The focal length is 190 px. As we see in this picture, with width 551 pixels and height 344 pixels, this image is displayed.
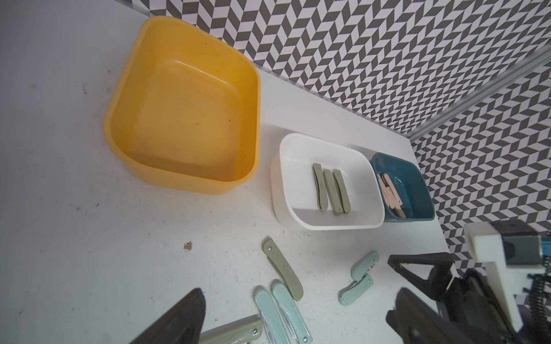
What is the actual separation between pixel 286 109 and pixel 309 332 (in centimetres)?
42.5

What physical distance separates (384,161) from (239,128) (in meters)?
0.399

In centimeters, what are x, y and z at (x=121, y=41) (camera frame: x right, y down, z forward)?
(-27.5, -21.7, 31.1)

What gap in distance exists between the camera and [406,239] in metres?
0.545

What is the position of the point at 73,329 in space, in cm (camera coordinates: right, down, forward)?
(-21.4, 13.0, 18.7)

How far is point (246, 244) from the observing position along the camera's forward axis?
0.305 m

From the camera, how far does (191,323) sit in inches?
3.21

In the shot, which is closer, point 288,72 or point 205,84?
point 205,84

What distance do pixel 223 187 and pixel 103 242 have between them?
142 millimetres

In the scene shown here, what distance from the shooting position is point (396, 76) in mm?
580

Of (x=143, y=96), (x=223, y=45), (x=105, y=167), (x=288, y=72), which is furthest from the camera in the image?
(x=288, y=72)

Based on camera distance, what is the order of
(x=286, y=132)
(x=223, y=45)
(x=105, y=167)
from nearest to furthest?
(x=105, y=167)
(x=223, y=45)
(x=286, y=132)

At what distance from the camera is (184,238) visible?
0.262 metres

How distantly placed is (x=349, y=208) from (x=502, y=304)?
0.278 metres

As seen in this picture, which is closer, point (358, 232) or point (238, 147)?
point (238, 147)

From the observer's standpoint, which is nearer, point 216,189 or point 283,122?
point 216,189

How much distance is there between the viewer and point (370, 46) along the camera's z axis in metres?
0.490

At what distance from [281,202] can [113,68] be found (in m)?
0.317

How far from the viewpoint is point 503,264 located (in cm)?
17.8

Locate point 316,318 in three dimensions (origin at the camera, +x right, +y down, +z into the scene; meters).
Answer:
(0.038, 0.208, 0.321)

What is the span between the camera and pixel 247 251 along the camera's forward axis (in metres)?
0.301

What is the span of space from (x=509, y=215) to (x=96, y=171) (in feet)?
3.294

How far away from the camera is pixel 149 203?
0.837 feet
